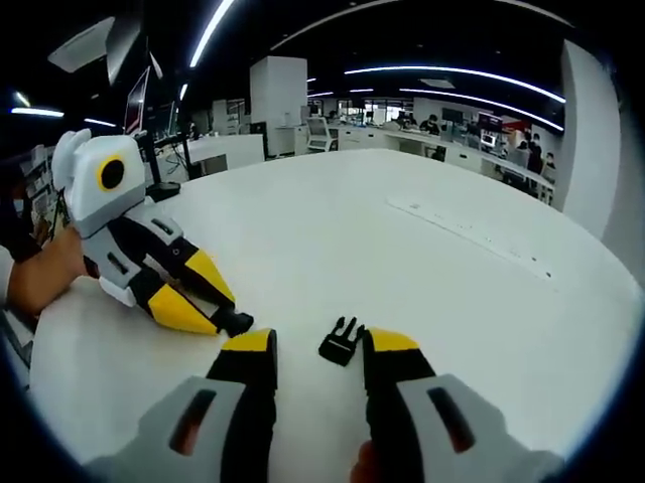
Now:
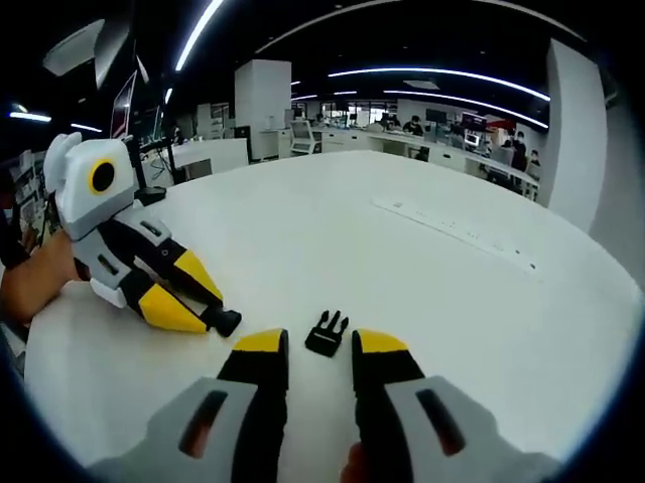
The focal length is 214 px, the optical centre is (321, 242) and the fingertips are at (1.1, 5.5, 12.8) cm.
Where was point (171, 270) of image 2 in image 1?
[182, 269]
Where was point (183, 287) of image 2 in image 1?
[195, 287]
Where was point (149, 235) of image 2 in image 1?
[161, 234]
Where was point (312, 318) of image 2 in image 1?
[327, 324]
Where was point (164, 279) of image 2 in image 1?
[175, 278]
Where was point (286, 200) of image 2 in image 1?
[304, 198]
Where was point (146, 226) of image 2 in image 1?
[158, 224]
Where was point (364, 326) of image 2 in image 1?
[376, 326]
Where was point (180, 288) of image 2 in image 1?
[191, 288]
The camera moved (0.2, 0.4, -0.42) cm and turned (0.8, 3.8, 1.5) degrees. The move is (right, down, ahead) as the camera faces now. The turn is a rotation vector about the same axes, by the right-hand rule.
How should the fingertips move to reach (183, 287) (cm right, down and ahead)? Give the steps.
In image 1: (195, 287)
Lens distortion: too large to triangulate
Depth by eye ≈ 14.4 cm
Right of the camera ≈ -11.1 cm
Down from the camera ≈ 3.7 cm
Offset = (right, down, depth) − fingertips = (-11.1, 3.7, 14.4) − (1.1, 5.5, 12.8) = (-12.2, -1.8, 1.6) cm
If I closed now, would that point be between the fingertips? no
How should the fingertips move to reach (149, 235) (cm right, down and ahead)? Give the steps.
In image 1: (161, 234)
Lens distortion: too large to triangulate
Depth by eye ≈ 13.5 cm
Right of the camera ≈ -14.3 cm
Down from the camera ≈ -0.5 cm
Offset = (right, down, depth) − fingertips = (-14.3, -0.5, 13.5) − (1.1, 5.5, 12.8) = (-15.4, -6.0, 0.7) cm
If I closed now, would that point be between the fingertips? no
